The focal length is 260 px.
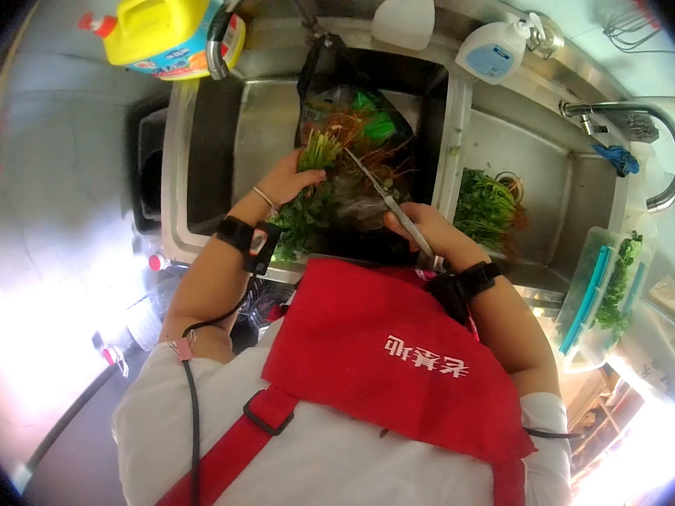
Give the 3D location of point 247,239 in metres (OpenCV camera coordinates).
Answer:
(-0.123, -0.018, 0.338)

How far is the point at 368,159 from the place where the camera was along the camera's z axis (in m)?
0.475

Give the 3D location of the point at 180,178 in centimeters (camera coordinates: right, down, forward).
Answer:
(-33.7, -16.3, 46.9)

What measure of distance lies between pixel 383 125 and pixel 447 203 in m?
0.196

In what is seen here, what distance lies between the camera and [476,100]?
63.1 cm

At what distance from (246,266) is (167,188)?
343 mm

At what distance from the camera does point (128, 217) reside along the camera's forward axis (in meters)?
0.839

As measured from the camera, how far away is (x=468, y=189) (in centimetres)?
56.5

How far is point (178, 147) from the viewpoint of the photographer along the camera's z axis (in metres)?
0.447

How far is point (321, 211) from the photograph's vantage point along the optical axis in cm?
48.1

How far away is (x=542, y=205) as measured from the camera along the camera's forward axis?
611 millimetres

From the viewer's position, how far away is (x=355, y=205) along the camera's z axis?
1.566 feet

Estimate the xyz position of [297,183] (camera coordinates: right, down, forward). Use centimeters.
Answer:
(-6.1, -10.5, 38.0)

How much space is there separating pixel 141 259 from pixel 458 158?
117.2 cm

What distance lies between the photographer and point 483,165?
618 mm

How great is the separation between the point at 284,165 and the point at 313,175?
0.048 metres

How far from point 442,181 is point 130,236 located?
1.187m
